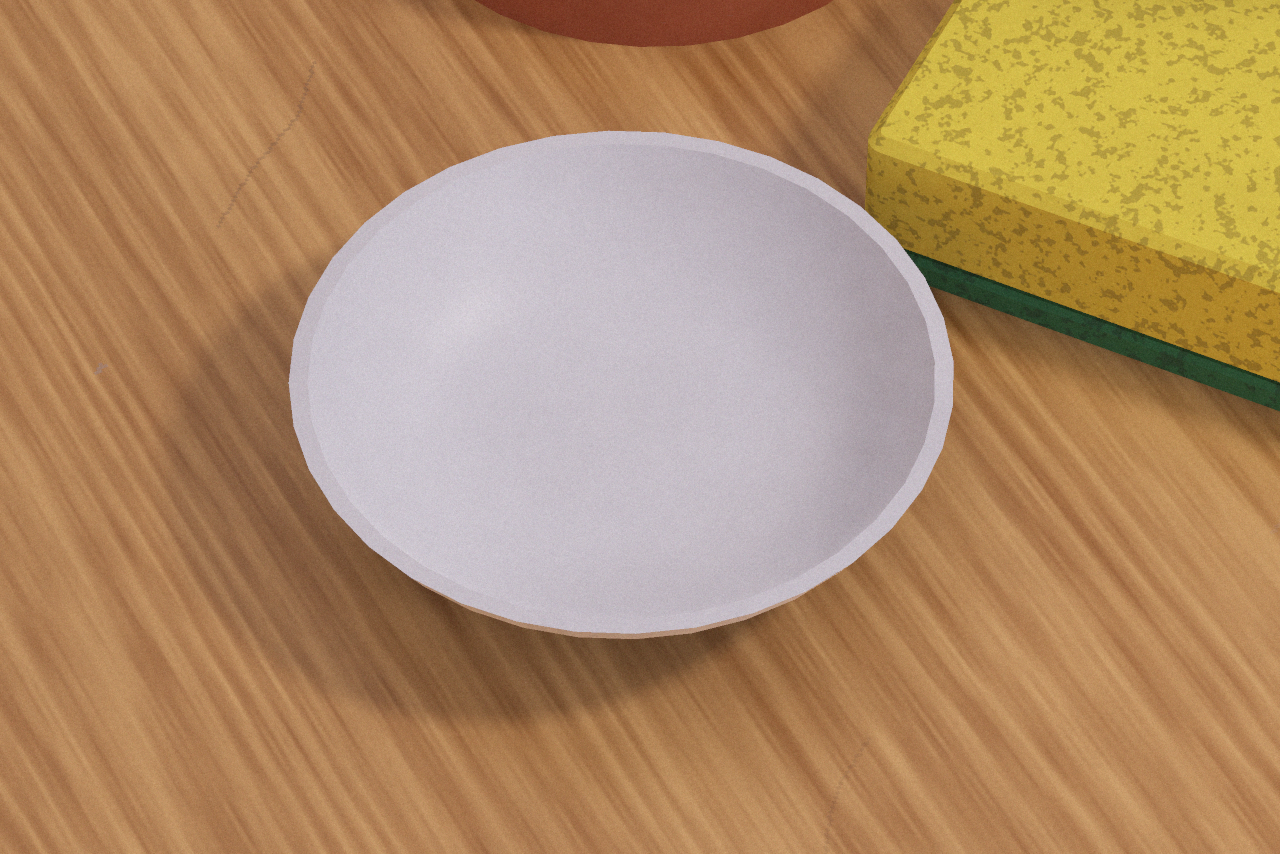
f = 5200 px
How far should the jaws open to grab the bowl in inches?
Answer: About 4.2 inches
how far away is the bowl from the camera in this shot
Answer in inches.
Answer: About 33.9 inches
